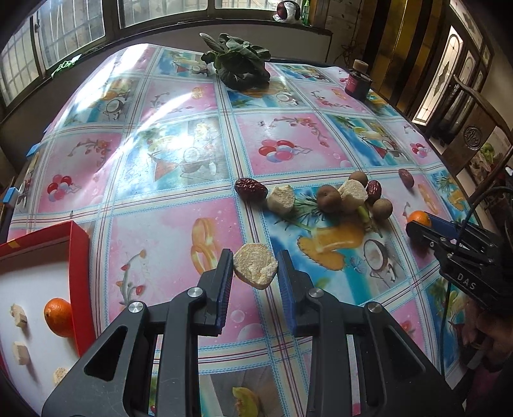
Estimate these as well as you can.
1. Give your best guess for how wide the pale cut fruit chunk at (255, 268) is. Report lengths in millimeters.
27 mm
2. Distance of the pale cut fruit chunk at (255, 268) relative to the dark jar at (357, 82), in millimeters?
452 mm
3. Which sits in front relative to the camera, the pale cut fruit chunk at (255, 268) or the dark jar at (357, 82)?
the pale cut fruit chunk
